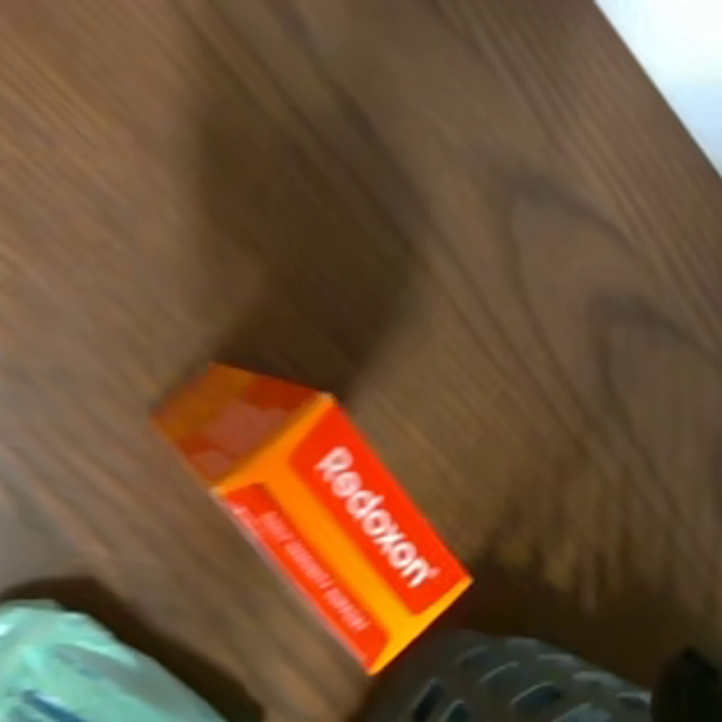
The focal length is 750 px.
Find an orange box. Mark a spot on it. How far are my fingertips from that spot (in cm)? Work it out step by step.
Where the fingertips would meet: pixel (280, 684), depth ≈ 9.5 cm
Orange box: pixel (264, 436), depth ≈ 19.0 cm
Ahead = object depth - fingertip depth = 19.0 - 9.5 = 9.5 cm
Right of the fingertips ≈ -0.5 cm
Down from the fingertips ≈ -2.9 cm
Total distance = sqrt(ahead^2 + right^2 + down^2) = sqrt(9.5^2 + (-0.5)^2 + (-2.9)^2) = 9.9 cm
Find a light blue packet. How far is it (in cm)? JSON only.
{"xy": [63, 716], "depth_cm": 28.7}
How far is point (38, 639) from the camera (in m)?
0.290
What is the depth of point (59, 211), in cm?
29.7
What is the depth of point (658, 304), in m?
0.393
